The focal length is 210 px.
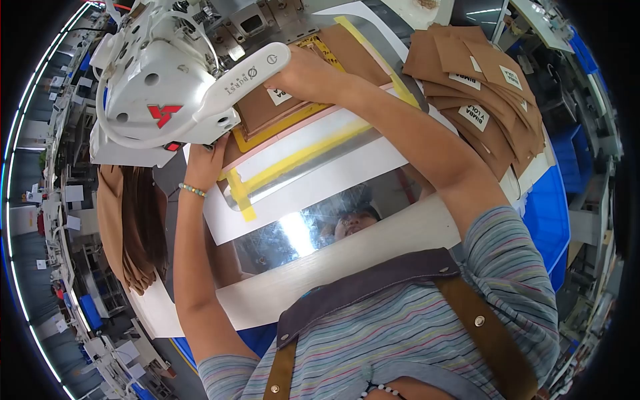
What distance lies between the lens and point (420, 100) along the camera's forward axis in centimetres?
29.0

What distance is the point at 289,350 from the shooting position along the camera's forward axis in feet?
0.700

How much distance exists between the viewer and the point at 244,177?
0.343 metres

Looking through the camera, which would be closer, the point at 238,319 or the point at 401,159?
the point at 401,159

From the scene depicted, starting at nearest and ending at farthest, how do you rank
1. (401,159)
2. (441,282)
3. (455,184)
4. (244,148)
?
(441,282), (455,184), (401,159), (244,148)

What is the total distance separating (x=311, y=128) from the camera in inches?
12.57

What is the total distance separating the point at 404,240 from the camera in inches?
13.17

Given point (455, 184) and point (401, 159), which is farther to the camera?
point (401, 159)

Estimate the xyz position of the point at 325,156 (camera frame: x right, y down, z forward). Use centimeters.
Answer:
(1.5, -8.2, 32.0)

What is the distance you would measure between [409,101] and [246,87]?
274 mm

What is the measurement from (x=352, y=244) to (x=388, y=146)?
173mm

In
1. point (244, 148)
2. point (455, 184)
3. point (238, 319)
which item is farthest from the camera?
point (238, 319)

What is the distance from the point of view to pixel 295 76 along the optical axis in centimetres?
25.1

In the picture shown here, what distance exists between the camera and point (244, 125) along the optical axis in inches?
13.04

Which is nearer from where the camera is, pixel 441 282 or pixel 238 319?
pixel 441 282

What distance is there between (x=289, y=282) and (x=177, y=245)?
21.4 cm

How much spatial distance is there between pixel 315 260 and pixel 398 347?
21.2 centimetres

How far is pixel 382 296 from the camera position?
227mm

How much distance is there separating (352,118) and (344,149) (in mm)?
54

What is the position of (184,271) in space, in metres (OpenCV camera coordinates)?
(-0.225, 0.109, 0.285)

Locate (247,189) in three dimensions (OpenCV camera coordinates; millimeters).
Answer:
(-119, -32, 341)

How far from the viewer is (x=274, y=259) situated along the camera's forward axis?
347mm

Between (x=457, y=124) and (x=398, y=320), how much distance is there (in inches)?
12.84
